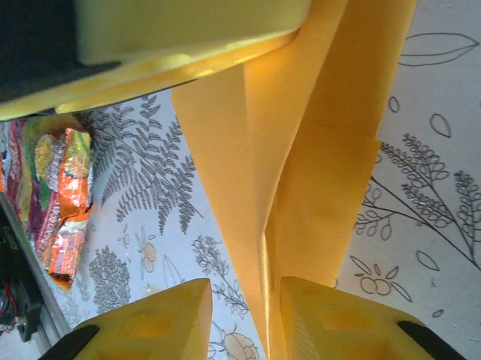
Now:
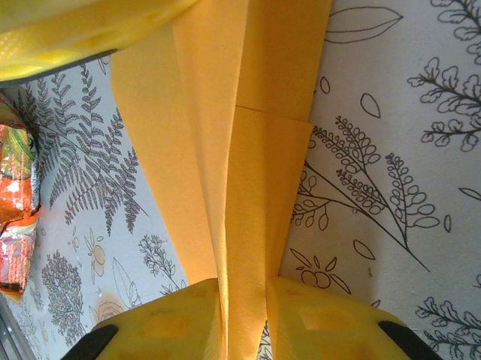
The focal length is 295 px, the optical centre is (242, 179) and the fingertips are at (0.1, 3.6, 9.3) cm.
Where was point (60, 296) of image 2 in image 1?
[107, 289]
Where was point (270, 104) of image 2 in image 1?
[338, 120]
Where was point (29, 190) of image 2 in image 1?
[86, 189]
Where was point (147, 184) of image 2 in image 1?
[203, 189]
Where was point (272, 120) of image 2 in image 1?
[339, 135]
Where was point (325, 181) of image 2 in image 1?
[390, 194]
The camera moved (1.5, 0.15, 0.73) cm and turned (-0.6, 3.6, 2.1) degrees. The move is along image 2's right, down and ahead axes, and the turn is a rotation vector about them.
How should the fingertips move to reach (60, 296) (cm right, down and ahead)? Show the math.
In image 1: (107, 289)
Lens distortion: small
Without the rotation = (107, 289) rotated by (0.6, -3.6, -2.1) degrees = (89, 294)
Parallax in x = 89 − 60 = 29 px
Pixels from centre = 89 − 242 = -153 px
Depth = (focal length × move right − pixels from centre × move ahead) ÷ parallax = (295 × 1.5 − (-153) × 0.73) ÷ 29 = (442.5 − (-111.69)) ÷ 29 = 554.19 ÷ 29 = 19.1 cm
Right of the camera ≈ -12.0 cm
Down from the camera ≈ 7.7 cm
Offset = (right, down, depth) − fingertips = (-12.0, 7.7, 19.1) − (0.1, 3.6, 9.3) = (-12.1, 4.1, 9.8) cm
Between the fingers? no
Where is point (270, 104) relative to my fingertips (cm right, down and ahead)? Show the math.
In image 1: (338, 120)
Lens distortion: small
Without the rotation = (338, 120) rotated by (0.6, -3.6, -2.1) degrees = (316, 115)
Parallax in x = 316 − 270 = 46 px
Pixels from centre = 316 − 242 = 74 px
Depth = (focal length × move right − pixels from centre × move ahead) ÷ parallax = (295 × 1.5 − 74 × 0.73) ÷ 46 = (442.5 − 54.02) ÷ 46 = 388.48 ÷ 46 = 8.4 cm
Right of the camera = (x − centre x) × depth ÷ focal length = (270 − 242) × 8.4 ÷ 295 = 0.8 cm
Down from the camera = (y − centre y) × depth ÷ focal length = (104 − 179) × 8.4 ÷ 295 = -2.1 cm
Offset = (right, down, depth) − fingertips = (0.8, -2.1, 8.4) − (0.1, 3.6, 9.3) = (0.7, -5.7, -0.9) cm
Between the fingers? no
